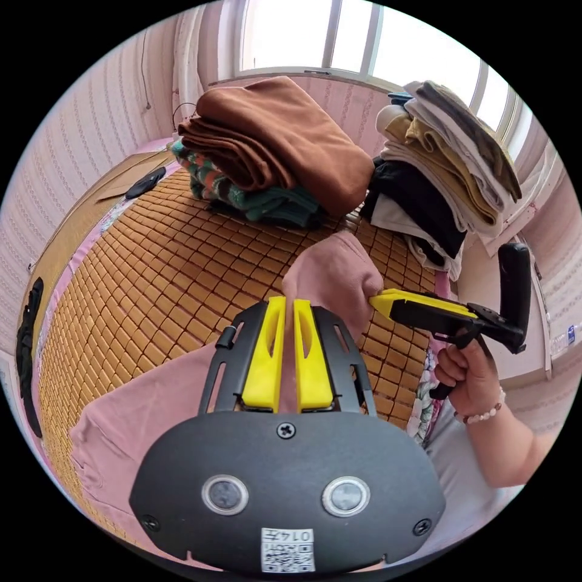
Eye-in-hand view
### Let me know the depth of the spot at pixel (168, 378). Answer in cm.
18.7cm.

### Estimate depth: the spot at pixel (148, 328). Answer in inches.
8.6in.

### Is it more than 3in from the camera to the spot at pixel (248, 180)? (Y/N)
Y.

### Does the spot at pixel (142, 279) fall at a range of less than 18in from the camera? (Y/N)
Y.

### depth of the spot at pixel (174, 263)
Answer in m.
0.271m.

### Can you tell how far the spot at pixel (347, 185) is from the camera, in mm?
206mm.

